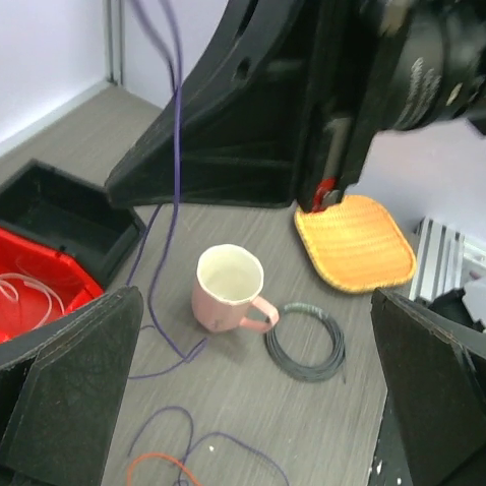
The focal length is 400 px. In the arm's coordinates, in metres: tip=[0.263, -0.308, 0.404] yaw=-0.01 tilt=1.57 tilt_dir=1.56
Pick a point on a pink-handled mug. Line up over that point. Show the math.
Pink-handled mug: pixel (228, 287)
Going straight down, the gripper lands at: (181, 481)
Offset right in the picture ≈ 0.031 m
Offset up in the picture ≈ 0.218 m
Picture right, in the arm's axes = (cos(yaw), sin(yaw)) = (cos(-0.01), sin(-0.01)) = (1.000, -0.010)
Picture up, in the arm's axes = (-sin(yaw), cos(yaw)) = (0.010, 1.000)
Move = offset right × picture right + offset up × picture up = 0.031 × (1.000, -0.010) + 0.218 × (0.010, 1.000) = (0.033, 0.218) m
Goal = tip + move = (0.263, -0.308) + (0.033, 0.218) = (0.296, -0.090) m
Distance to move = √(0.033² + 0.218²) = 0.220 m
Lined up before moving (within 0.02 m)? 0.220 ≥ 0.02, so no
